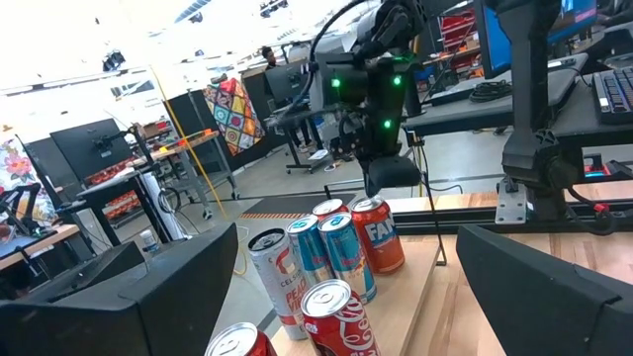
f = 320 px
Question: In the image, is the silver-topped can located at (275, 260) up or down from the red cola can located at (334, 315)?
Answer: up

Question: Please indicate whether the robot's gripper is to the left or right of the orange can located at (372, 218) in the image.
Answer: left

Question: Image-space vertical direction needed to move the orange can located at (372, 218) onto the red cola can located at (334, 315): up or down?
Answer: down

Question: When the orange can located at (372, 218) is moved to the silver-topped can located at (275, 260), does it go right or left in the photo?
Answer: left

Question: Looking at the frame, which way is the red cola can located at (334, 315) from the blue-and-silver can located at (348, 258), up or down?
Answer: down

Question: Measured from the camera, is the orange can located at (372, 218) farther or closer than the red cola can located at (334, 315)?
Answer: farther

